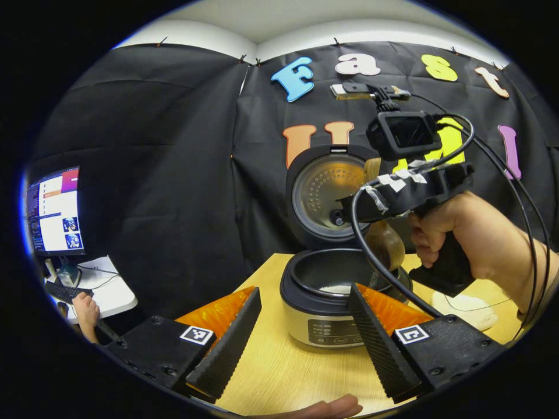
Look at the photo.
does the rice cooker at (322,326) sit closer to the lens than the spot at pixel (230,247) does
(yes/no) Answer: yes
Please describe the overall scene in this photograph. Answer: A wooden table stands in front of black fabric decorated with large, colourful letters. A hand on the right holds a black device fitted with a camera and cables, while a pair of gripper jaws is visible in the foreground. On the left, a lit monitor and another person's hand can be seen beside a small white surface.
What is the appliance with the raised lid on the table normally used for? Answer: Cooking food, such as rice.
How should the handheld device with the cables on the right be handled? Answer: It should be held firmly by its grip, with care taken not to pull or snag the attached cables.
